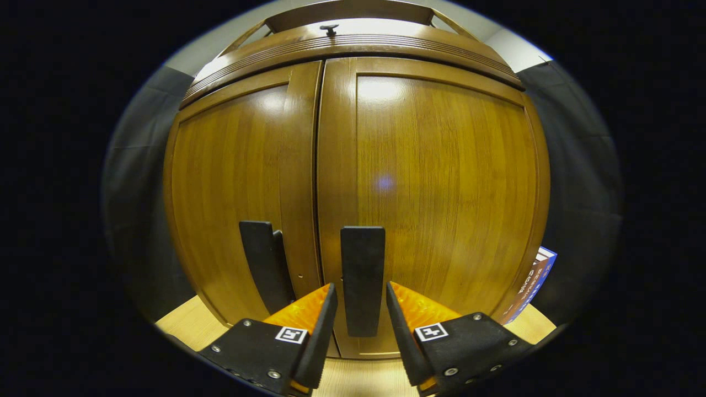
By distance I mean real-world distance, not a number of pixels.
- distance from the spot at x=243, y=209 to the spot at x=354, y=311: 0.175 meters
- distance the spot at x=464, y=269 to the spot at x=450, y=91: 0.241 meters
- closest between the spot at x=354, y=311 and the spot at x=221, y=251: the spot at x=354, y=311
